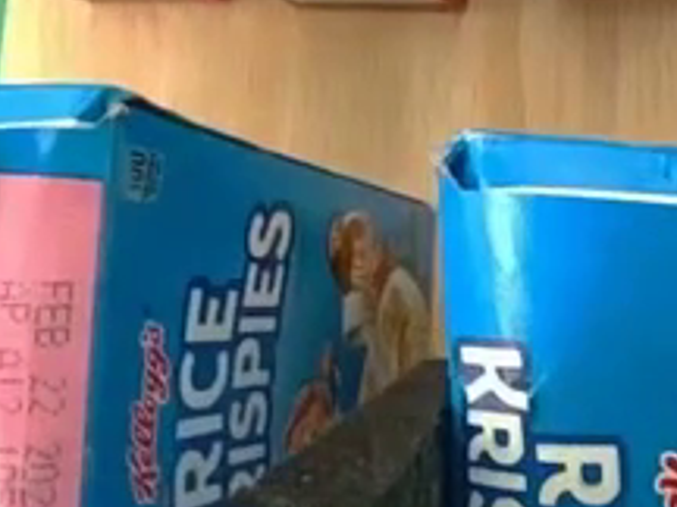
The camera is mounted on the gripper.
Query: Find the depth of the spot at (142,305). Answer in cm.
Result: roughly 13.0 cm
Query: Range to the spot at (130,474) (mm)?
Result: roughly 129 mm
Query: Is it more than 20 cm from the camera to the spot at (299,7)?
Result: yes
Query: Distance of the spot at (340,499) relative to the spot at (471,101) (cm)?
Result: roughly 16.6 cm
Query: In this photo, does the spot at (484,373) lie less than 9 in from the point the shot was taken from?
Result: yes
